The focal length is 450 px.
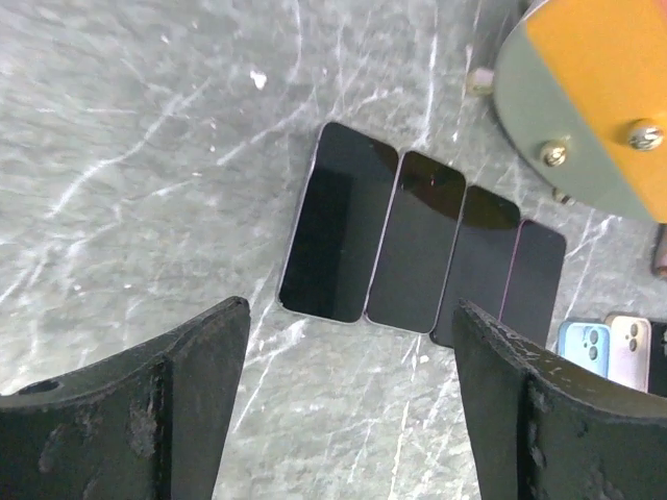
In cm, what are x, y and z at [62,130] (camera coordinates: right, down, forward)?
(-16.0, -7.1, 27.7)

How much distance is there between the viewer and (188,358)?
103 millimetres

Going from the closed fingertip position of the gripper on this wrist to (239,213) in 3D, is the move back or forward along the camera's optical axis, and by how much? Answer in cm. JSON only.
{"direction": "forward", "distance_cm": 17.0}

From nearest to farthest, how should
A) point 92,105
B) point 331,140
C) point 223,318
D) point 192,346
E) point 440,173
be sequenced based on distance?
point 192,346
point 223,318
point 92,105
point 331,140
point 440,173

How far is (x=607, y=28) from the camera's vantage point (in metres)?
0.270

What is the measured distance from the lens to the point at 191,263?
0.306 meters

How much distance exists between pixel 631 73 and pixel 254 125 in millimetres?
258

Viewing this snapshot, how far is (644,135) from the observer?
0.986 ft

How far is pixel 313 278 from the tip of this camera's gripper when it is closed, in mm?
189

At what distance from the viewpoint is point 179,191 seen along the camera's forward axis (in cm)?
30.4

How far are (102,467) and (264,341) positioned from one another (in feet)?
0.843

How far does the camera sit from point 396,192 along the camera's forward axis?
0.363 m

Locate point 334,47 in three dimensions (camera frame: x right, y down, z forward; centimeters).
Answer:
(0.1, -15.8, 35.1)

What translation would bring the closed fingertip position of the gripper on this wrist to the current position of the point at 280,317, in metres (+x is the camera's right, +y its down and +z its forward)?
(-0.043, 0.030, 0.182)

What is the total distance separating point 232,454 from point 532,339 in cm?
29.5

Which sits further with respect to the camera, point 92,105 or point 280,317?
point 280,317

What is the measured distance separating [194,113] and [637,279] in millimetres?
523

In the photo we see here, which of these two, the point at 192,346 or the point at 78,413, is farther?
the point at 192,346

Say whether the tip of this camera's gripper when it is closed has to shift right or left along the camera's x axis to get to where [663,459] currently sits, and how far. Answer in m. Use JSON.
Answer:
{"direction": "right", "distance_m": 0.030}

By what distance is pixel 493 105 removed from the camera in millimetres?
421

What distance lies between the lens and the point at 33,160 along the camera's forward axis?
271 mm

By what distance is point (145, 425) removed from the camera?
84mm

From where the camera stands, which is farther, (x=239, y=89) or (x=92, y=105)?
(x=239, y=89)

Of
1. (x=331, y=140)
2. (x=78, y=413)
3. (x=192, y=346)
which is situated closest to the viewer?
(x=78, y=413)

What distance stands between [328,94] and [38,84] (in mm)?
186

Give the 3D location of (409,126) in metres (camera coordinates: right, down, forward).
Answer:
(0.065, -0.105, 0.380)

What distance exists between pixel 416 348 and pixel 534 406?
1.030 feet
